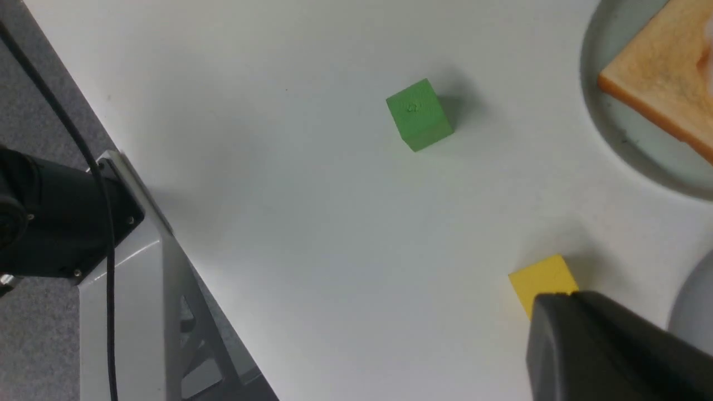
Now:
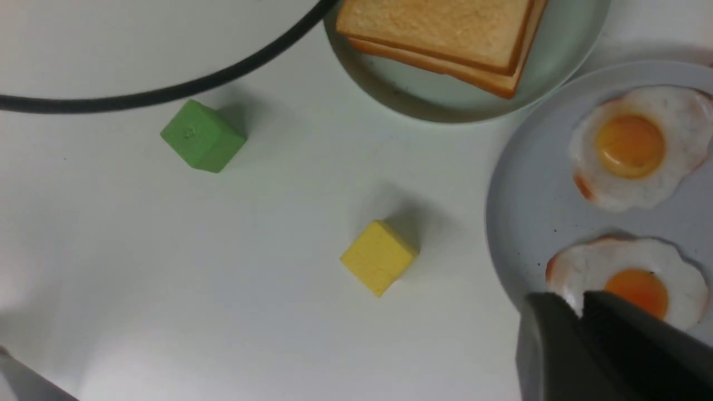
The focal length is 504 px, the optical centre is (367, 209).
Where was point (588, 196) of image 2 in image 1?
out of view
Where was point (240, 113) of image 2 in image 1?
[457, 105]
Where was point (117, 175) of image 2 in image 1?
[326, 120]
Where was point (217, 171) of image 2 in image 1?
[416, 150]
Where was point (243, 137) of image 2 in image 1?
[452, 127]
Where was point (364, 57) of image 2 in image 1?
[604, 96]
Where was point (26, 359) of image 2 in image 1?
[186, 243]
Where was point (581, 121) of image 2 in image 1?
out of view
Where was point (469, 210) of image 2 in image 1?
[654, 282]
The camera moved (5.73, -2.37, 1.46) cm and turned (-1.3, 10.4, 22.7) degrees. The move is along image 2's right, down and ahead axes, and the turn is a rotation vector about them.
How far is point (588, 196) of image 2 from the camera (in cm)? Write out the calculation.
In image 1: out of view, so can't triangulate
Depth by eye ~ 31.8 cm
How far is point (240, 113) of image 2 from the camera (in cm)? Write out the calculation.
In image 1: (457, 105)
Lens distortion: small
Corrected for the turn = (457, 105) rotated by (1.3, -10.4, -22.7) degrees = (318, 85)
Disparity in x = 318 - 240 = 78 px
Pixels from centre = 318 - 367 = -49 px
Depth = (focal length * move right - pixels from centre * move ahead) / disparity = (504 * 5.73 - (-49) * 1.46) / 78 = (2887.92 - (-71.54)) / 78 = 2959.46 / 78 = 37.9 cm
